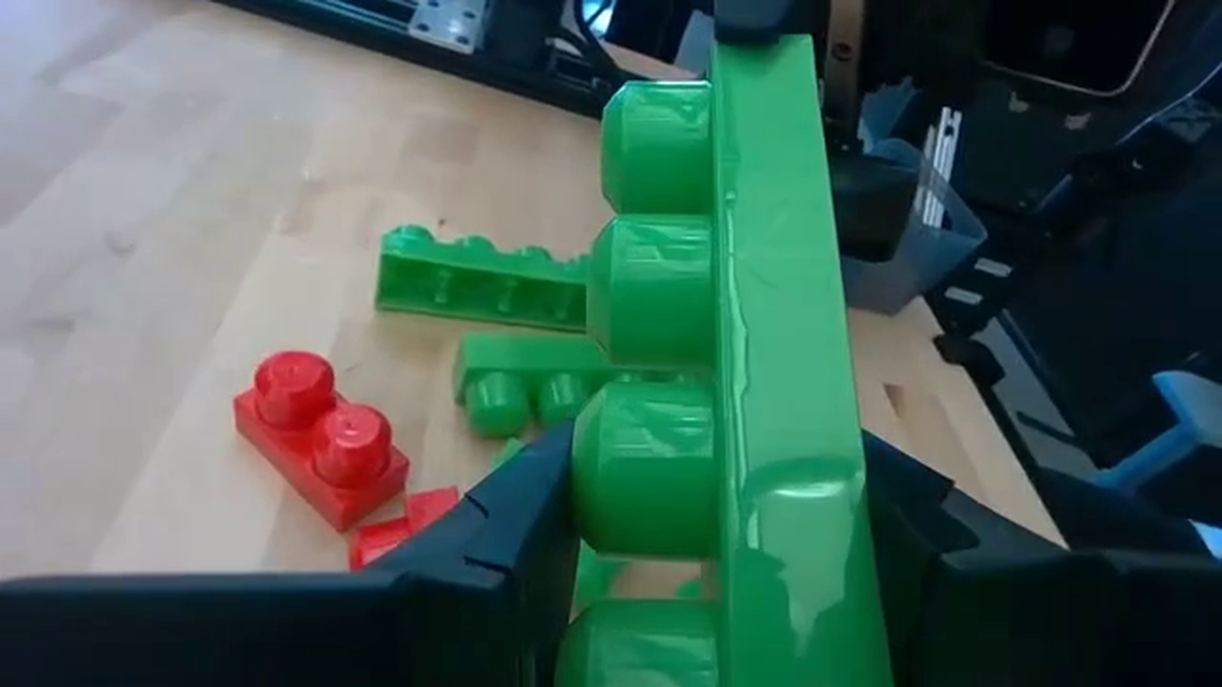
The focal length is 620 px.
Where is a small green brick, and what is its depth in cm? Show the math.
Pixel: (461, 279)
Opposite edges: (479, 318), (488, 241)
Size in pixels = sqrt((488 - 479)**2 + (318 - 241)**2) = 78 px
Actual size ~ 4.0 cm
Distance = focal length * actual size / size in pixels = 620 * 4.0 / 78 = 31.8 cm
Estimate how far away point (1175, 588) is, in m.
0.038
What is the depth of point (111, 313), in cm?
25.3
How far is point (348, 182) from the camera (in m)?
0.361
